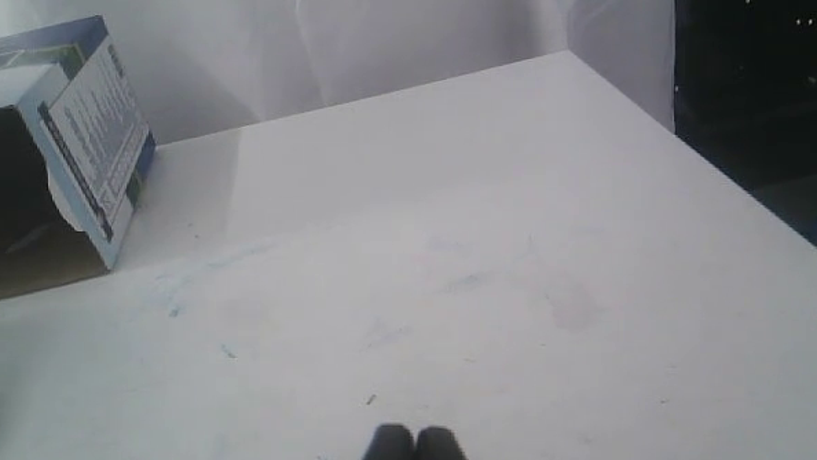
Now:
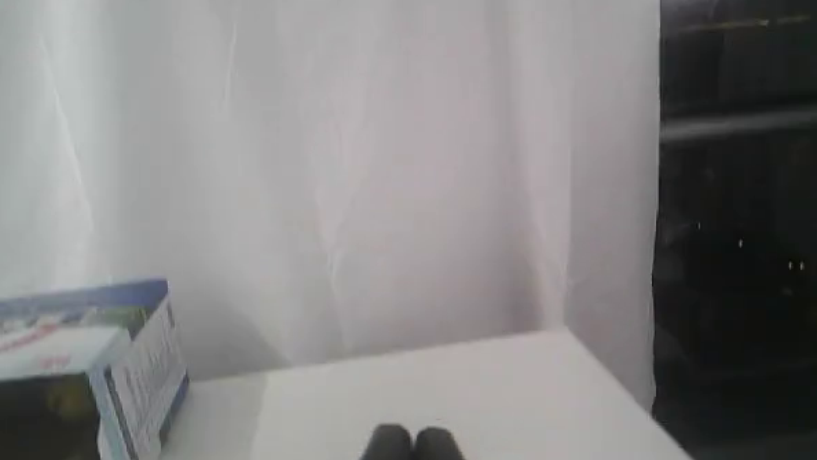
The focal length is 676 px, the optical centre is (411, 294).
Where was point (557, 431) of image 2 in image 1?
[564, 151]
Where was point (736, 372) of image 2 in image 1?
[742, 121]
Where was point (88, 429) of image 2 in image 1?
[37, 177]
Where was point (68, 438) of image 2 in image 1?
[15, 189]
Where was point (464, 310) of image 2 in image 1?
[453, 42]
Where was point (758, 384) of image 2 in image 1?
[765, 133]
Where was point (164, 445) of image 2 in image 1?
[135, 205]
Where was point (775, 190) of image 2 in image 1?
out of view
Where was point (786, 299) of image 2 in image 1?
[801, 37]
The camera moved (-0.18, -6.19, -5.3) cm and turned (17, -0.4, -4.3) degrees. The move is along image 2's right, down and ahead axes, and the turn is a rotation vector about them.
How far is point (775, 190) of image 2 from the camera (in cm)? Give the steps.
Same point in image 1: out of view, so can't triangulate
Depth by eye: about 194.6 cm
